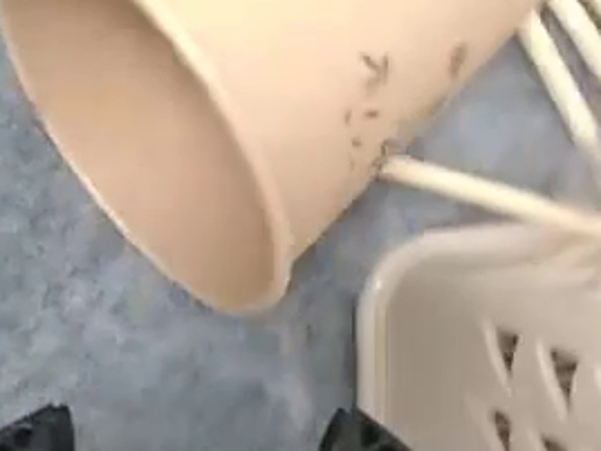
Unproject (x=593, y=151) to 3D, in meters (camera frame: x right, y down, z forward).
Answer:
(0.070, -0.017, 0.259)

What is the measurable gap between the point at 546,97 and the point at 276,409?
0.097 m

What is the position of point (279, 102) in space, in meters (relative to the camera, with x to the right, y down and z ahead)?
(-0.003, -0.017, 0.141)

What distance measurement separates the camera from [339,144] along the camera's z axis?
15.1 cm

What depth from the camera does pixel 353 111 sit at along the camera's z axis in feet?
0.499

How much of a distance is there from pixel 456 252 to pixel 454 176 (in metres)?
0.018

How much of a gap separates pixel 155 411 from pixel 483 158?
9.7 cm

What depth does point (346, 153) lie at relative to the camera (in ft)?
0.504

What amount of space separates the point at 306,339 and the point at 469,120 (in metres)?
0.063

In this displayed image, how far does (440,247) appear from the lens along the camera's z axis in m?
0.243

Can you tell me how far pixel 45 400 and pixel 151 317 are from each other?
29 millimetres

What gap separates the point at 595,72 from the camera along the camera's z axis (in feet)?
0.838

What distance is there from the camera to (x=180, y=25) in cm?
13.3

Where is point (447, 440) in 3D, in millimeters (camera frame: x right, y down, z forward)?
(32, 48, 229)

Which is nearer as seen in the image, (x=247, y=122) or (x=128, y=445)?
(x=247, y=122)

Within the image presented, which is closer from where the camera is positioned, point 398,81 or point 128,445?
point 398,81

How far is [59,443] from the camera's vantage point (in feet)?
0.405

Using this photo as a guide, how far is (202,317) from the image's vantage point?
8.68 inches

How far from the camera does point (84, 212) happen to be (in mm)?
206

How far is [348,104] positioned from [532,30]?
10.7cm
